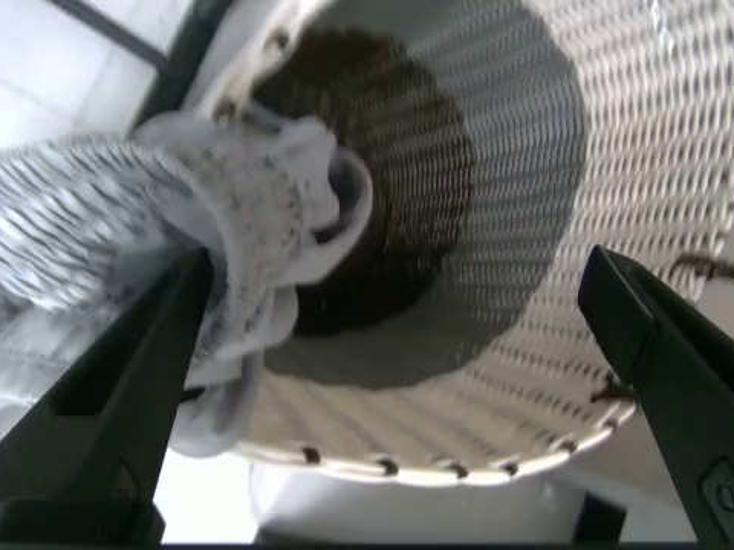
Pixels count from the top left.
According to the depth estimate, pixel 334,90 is sixty-five centimetres from the camera.
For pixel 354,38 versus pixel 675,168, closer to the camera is pixel 675,168.
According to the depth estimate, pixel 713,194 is forty centimetres from the camera.
